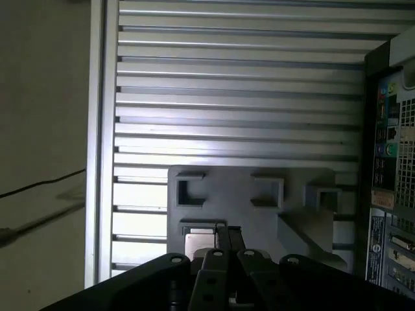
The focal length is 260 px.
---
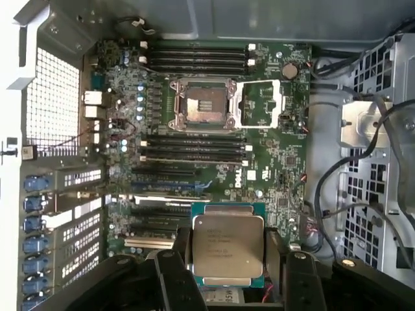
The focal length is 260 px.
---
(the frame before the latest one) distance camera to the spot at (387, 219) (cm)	31
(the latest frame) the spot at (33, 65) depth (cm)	23
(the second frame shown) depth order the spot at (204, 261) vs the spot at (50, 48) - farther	spot at (50, 48)
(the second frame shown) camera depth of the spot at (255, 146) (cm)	36
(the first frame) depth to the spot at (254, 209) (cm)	33
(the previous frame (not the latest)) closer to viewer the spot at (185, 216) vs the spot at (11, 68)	spot at (185, 216)
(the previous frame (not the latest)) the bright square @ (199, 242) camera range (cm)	32
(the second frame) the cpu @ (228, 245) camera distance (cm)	16
